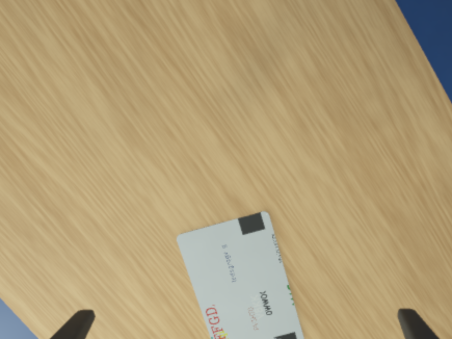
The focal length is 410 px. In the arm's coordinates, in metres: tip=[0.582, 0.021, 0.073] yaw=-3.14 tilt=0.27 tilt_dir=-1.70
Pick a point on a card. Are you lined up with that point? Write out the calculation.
Card: at (241, 287)
Spot straight below the gripper: (248, 239)
Error right in the picture ~ -0.005 m
Error up in the picture ~ -0.029 m
Picture right, in the arm's axes = (cos(yaw), sin(yaw)) = (cos(-3.14), sin(-3.14)) = (-1.000, -0.002)
Picture up, in the arm's axes = (-sin(yaw), cos(yaw)) = (0.002, -1.000)
Move = error right * picture right + error up * picture up = -0.005 * (-1.000, -0.002) + (-0.029) * (0.002, -1.000) = (0.005, 0.029) m
Goal = tip + move = (0.582, 0.021) + (0.005, 0.029) = (0.587, 0.050) m
Length of the move = sqrt(0.005**2 + 0.029**2) = 0.029 m
Lined up (within 0.02 m)? 0.029 >= 0.02, so no
